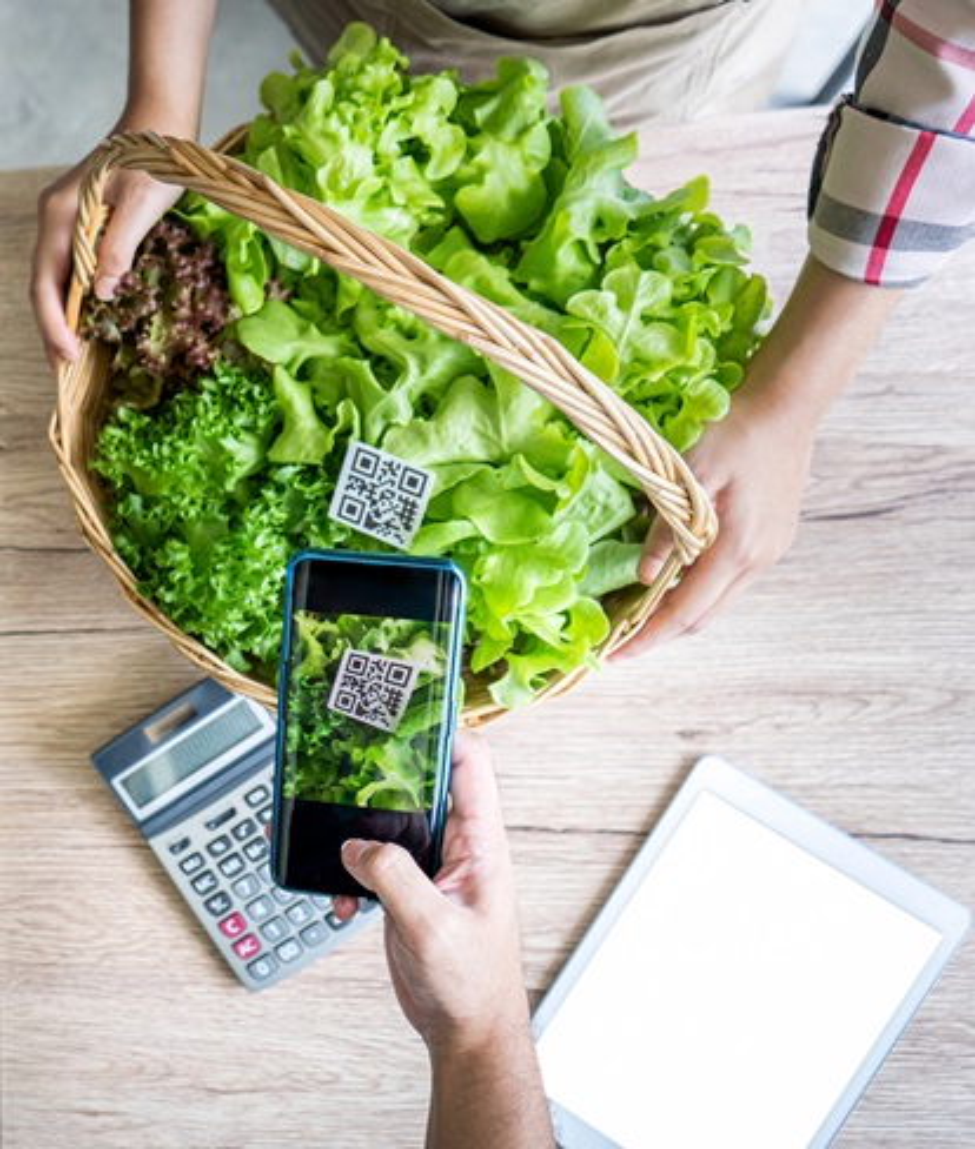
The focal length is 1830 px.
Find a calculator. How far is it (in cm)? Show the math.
Position in the image: (222, 829)
Edge pixels: (161, 707), (295, 971)
Size in the image = sqrt((295 - 161)^2 + (971 - 707)^2) = 296 px
Physical size: about 15.9 cm
Depth = focal length * physical size / size in the image = 1830 * 15.9 / 296 = 98.3 cm
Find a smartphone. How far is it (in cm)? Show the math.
Position in the image: (363, 712)
Edge pixels: (337, 893), (387, 554)
Size in the image = sqrt((387 - 337)^2 + (893 - 554)^2) = 343 px
Physical size: about 16.2 cm
Depth = focal length * physical size / size in the image = 1830 * 16.2 / 343 = 86.4 cm
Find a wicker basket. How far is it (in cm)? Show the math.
Position in the image: (399, 290)
Edge pixels: (74, 248), (714, 530)
Size in the image = sqrt((714 - 74)^2 + (530 - 248)^2) = 699 px
Physical size: about 30.3 cm
Depth = focal length * physical size / size in the image = 1830 * 30.3 / 699 = 79.3 cm
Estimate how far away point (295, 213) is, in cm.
77.5
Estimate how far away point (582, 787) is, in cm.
98.1
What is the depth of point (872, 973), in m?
0.95
